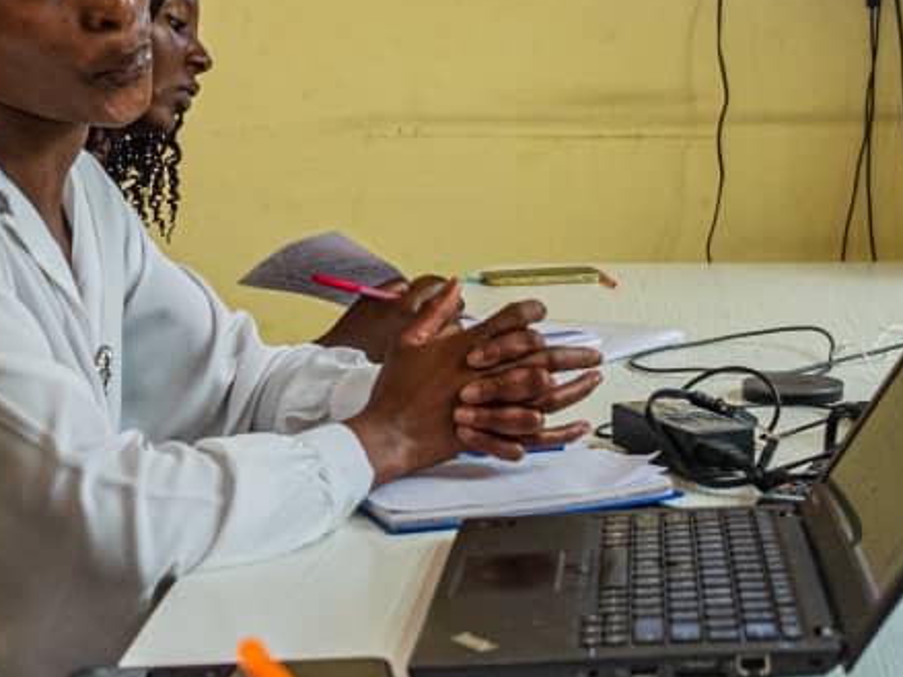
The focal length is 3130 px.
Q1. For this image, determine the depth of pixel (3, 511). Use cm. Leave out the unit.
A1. 177.5

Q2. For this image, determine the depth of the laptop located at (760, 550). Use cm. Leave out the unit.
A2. 160.9

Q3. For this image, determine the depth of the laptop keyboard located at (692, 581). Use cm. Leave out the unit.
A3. 156.0

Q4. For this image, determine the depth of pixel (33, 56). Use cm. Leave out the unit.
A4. 209.3

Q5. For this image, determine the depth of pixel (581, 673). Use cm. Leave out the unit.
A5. 145.0

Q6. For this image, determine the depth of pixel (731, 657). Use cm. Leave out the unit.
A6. 143.9

